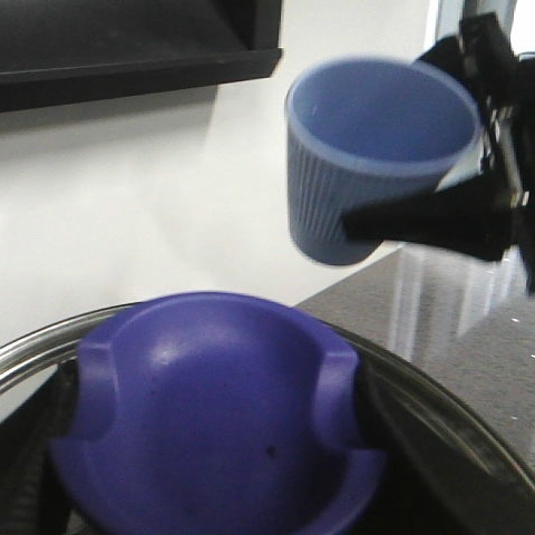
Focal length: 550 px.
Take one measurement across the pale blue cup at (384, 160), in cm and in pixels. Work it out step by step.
Actual span ≈ 8.0 cm
Opposite edges: (287, 162), (457, 160)
Apparent span = sqrt((457 - 287)^2 + (162 - 160)^2) = 170 px
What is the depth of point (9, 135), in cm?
38.4
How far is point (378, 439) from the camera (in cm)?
9.7
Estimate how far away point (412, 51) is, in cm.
70.2
